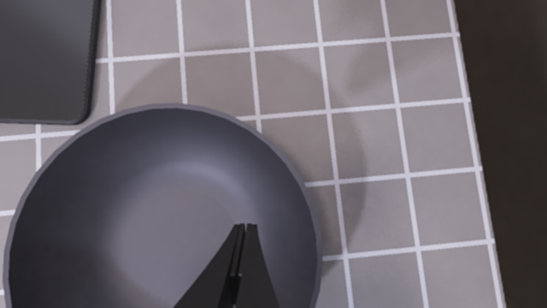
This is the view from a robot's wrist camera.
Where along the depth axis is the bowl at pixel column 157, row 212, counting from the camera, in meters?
0.215 m
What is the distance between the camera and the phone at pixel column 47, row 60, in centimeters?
22.1 cm
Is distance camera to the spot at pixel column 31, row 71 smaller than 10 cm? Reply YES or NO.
NO
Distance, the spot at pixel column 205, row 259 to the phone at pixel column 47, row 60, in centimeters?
17.1 cm
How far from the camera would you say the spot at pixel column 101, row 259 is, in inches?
8.1 in
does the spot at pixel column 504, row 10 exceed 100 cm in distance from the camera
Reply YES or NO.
NO
